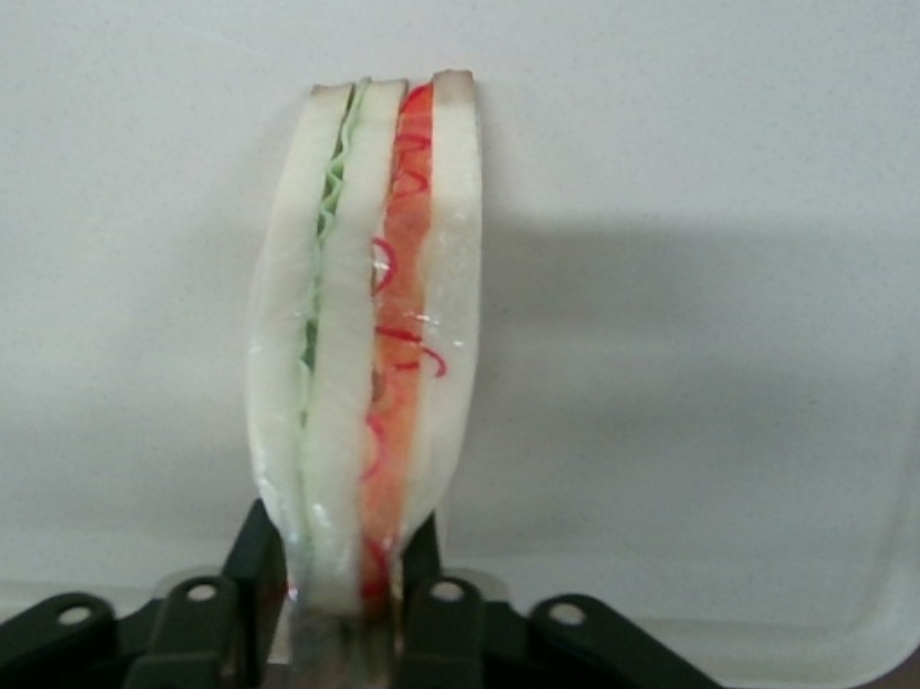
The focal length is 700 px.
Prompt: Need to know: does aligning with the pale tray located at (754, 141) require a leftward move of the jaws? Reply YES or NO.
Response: NO

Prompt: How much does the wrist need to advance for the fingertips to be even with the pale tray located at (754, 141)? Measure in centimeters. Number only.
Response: 4.9

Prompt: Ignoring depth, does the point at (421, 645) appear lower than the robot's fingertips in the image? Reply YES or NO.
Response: YES

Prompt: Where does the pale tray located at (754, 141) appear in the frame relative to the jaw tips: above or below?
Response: above

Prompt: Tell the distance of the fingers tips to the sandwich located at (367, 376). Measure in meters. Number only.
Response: 0.048

